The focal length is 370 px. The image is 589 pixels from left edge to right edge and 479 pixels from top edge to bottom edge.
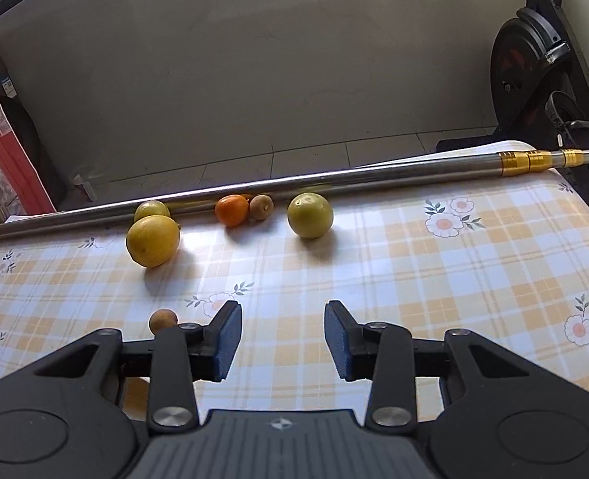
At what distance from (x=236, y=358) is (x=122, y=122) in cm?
144.9

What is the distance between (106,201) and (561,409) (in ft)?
5.677

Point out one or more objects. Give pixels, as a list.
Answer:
- small brown fruit (163, 321)

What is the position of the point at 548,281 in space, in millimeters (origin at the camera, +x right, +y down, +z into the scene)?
(233, 42, 285)

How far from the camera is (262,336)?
0.314 meters

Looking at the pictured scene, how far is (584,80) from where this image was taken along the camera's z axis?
0.644 m

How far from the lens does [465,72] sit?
1234mm

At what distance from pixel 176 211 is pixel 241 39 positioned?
1.008 meters

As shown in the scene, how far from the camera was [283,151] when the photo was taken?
152.0cm

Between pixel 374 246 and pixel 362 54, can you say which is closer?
pixel 374 246

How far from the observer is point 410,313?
30.0cm

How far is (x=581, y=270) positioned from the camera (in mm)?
280

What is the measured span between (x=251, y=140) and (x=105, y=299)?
1212mm

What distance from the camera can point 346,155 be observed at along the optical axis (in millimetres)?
1413

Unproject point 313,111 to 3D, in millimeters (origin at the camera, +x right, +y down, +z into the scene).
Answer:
(77, -495, 1392)

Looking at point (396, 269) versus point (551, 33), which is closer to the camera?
point (396, 269)

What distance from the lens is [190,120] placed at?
4.693 ft

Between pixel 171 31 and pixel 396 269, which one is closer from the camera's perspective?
pixel 396 269
